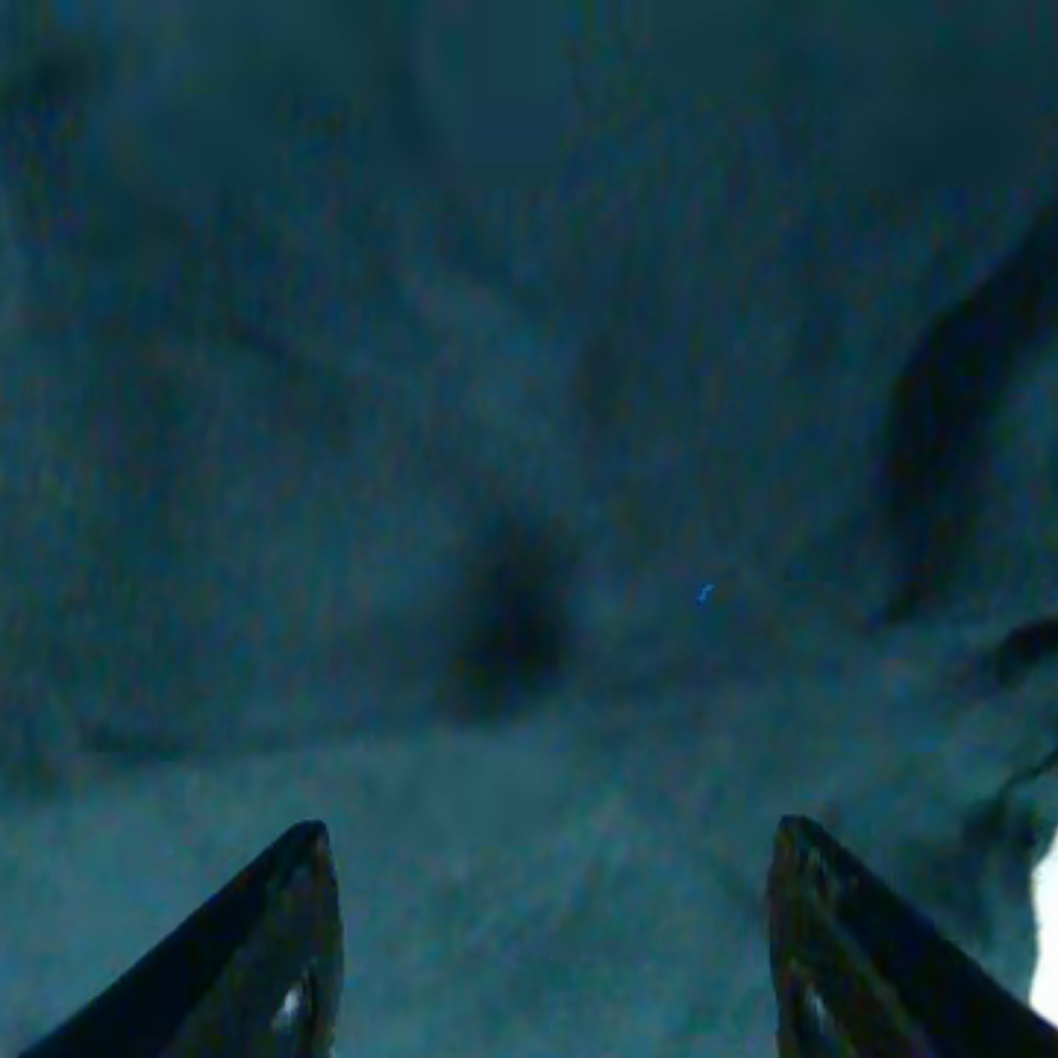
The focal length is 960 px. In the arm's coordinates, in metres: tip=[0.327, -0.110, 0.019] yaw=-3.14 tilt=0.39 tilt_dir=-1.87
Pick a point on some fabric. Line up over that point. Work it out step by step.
Fabric: at (612, 427)
Spot straight below the gripper: (524, 770)
Gap right in the image ≈ 0.010 m
Gap up in the image ≈ 0.045 m
Image right, in the arm's axes = (cos(yaw), sin(yaw)) = (cos(-3.14), sin(-3.14)) = (-1.000, -0.002)
Image up, in the arm's axes = (-sin(yaw), cos(yaw)) = (0.002, -1.000)
Move = gap right × image right + gap up × image up = 0.010 × (-1.000, -0.002) + 0.045 × (0.002, -1.000) = (-0.010, -0.045) m
New position = tip + move = (0.327, -0.110) + (-0.010, -0.045) = (0.317, -0.155) m
Length of the move = √((-0.010)² + (-0.045)²) = 0.046 m
Lined up already (within 0.02 m)? 0.046 ≥ 0.02, so no
